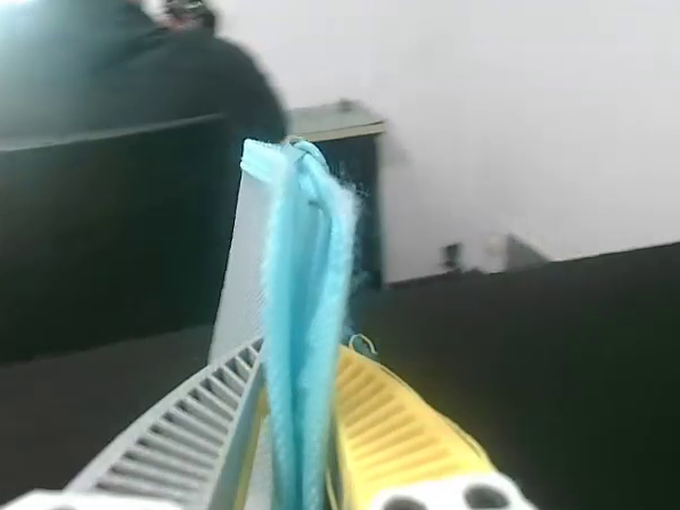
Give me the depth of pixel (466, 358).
41.3 centimeters
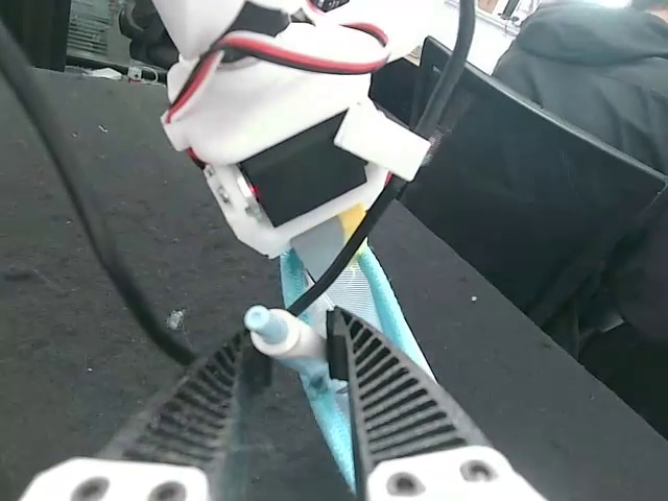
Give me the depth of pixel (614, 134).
71.9 centimeters
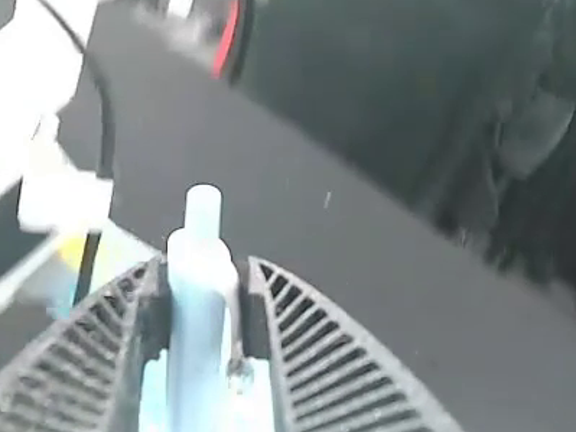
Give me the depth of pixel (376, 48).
77.7 centimeters
